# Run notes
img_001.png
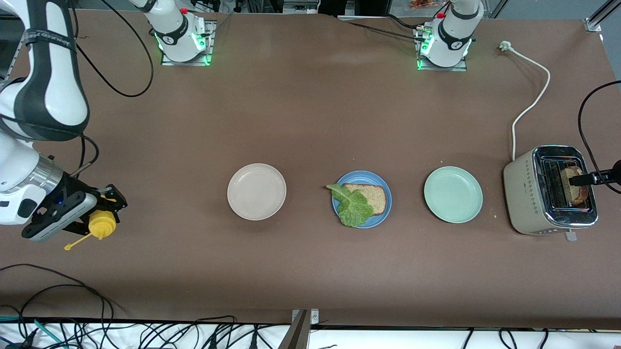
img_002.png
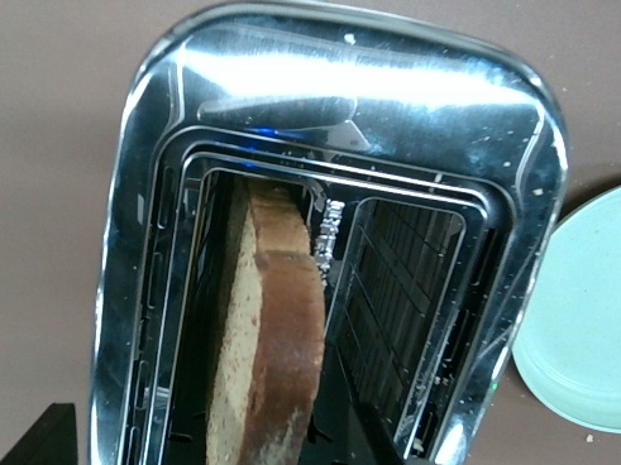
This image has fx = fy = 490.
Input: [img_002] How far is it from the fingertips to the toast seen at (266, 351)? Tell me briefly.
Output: approx 4.9 centimetres
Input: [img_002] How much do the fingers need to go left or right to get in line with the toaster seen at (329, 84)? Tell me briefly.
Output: Close to 3.6 centimetres to the right.
